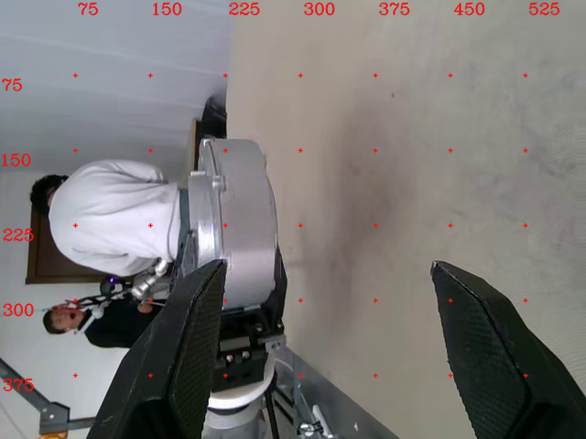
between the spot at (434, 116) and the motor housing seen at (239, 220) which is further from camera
the spot at (434, 116)
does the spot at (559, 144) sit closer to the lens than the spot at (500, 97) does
yes
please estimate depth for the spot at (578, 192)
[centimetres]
11.7cm
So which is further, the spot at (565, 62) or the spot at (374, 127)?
the spot at (374, 127)
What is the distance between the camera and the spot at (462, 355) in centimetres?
8.6cm
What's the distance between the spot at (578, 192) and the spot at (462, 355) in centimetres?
7.4cm
